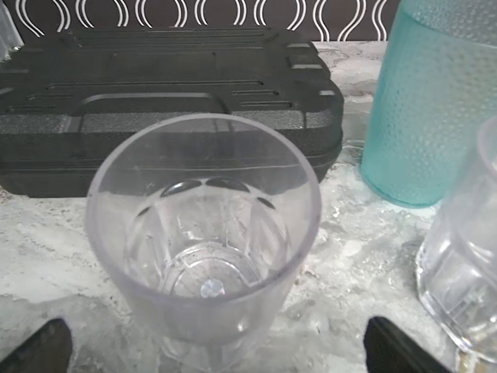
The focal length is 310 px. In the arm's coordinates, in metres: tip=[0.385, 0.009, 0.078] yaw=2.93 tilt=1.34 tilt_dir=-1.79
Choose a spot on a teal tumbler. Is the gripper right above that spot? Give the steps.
Teal tumbler: pixel (478, 51)
Spot straight below the gripper: (220, 332)
Gap right in the image ≈ 0.115 m
Gap up in the image ≈ 0.093 m
Image right, in the arm's axes = (cos(yaw), sin(yaw)) = (cos(2.93), sin(2.93)) = (-0.978, 0.210)
Image up, in the arm's axes = (-sin(yaw), cos(yaw)) = (-0.210, -0.978)
Move = gap right × image right + gap up × image up = 0.115 × (-0.978, 0.210) + 0.093 × (-0.210, -0.978) = (-0.132, -0.067) m
Target = tip + move = (0.385, 0.009) + (-0.132, -0.067) = (0.253, -0.058) m
Length of the move = √((-0.132)² + (-0.067)²) = 0.148 m
Lined up (within 0.02 m)? 0.148 ≥ 0.02, so no
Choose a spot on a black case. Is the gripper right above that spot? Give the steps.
Black case: pixel (86, 86)
Spot straight below the gripper: (220, 332)
Gap right in the image ≈ -0.087 m
Gap up in the image ≈ 0.145 m
Image right, in the arm's axes = (cos(yaw), sin(yaw)) = (cos(2.93), sin(2.93)) = (-0.978, 0.210)
Image up, in the arm's axes = (-sin(yaw), cos(yaw)) = (-0.210, -0.978)
Move = gap right × image right + gap up × image up = -0.087 × (-0.978, 0.210) + 0.145 × (-0.210, -0.978) = (0.055, -0.160) m
Target = tip + move = (0.385, 0.009) + (0.055, -0.160) = (0.440, -0.151) m
Length of the move = √(0.055² + (-0.160)²) = 0.169 m
Lined up (within 0.02 m)? 0.169 ≥ 0.02, so no
